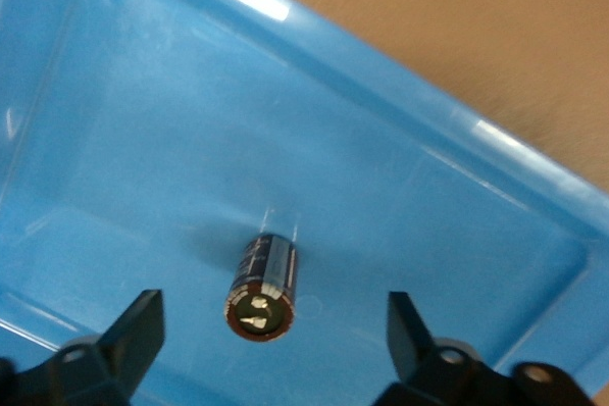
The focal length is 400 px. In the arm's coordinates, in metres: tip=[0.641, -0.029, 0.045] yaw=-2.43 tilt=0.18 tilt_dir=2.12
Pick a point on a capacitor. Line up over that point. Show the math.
Capacitor: at (264, 286)
Where the gripper would land: (276, 309)
Error right in the image ≈ -0.004 m
Error up in the image ≈ 0.010 m
Image right, in the arm's axes = (cos(yaw), sin(yaw)) = (cos(-2.43), sin(-2.43)) = (-0.757, -0.653)
Image up, in the arm's axes = (-sin(yaw), cos(yaw)) = (0.653, -0.757)
Move = error right · image right + error up · image up = -0.004 · (-0.757, -0.653) + 0.010 · (0.653, -0.757) = (0.010, -0.005) m
Goal = tip + move = (0.641, -0.029) + (0.010, -0.005) = (0.651, -0.034) m
Length of the move = √(0.010² + (-0.005)²) = 0.011 m
Lined up already (within 0.02 m)? 0.011 < 0.02, so yes
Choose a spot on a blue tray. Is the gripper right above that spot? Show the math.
Blue tray: at (154, 120)
Where the gripper would land: (276, 309)
Error right in the image ≈ -0.061 m
Error up in the image ≈ 0.074 m
Image right, in the arm's axes = (cos(yaw), sin(yaw)) = (cos(-2.43), sin(-2.43)) = (-0.757, -0.653)
Image up, in the arm's axes = (-sin(yaw), cos(yaw)) = (0.653, -0.757)
Move = error right · image right + error up · image up = -0.061 · (-0.757, -0.653) + 0.074 · (0.653, -0.757) = (0.094, -0.016) m
Goal = tip + move = (0.641, -0.029) + (0.094, -0.016) = (0.735, -0.045) m
Length of the move = √(0.094² + (-0.016)²) = 0.095 m
Lined up (within 0.02 m)? 0.095 ≥ 0.02, so no
